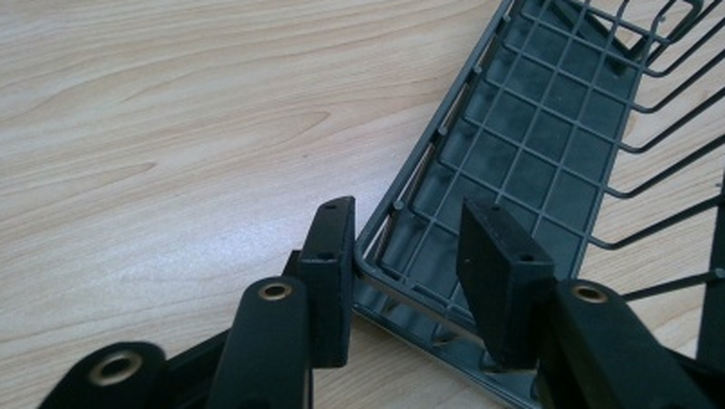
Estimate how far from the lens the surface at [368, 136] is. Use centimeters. 22.7 cm
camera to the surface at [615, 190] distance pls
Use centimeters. 23.0 cm
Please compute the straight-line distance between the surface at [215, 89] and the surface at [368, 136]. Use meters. 0.095 m
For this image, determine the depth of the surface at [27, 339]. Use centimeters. 17.2 cm
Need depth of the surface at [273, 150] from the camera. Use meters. 0.218 m
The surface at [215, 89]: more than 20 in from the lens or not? no
